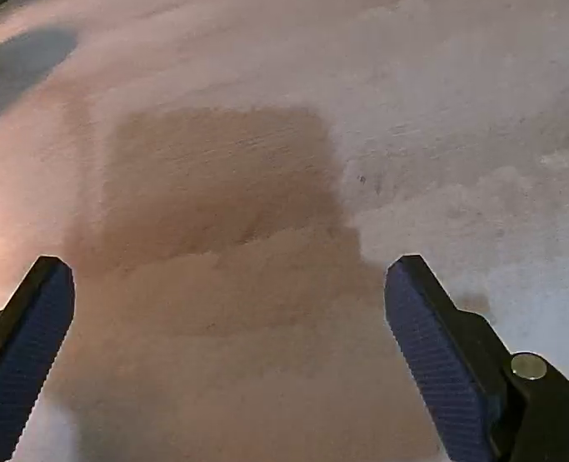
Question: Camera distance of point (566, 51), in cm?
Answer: I'd estimate 19.1 centimetres.

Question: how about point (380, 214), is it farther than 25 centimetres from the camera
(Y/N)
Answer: N

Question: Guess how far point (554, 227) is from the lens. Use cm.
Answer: About 15.9 centimetres from the camera.

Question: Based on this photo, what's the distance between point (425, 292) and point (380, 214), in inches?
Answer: My estimate is 3.0 inches.

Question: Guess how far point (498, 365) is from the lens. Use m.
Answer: Estimated at 0.084 metres.

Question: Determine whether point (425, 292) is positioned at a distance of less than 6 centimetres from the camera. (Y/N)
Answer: N

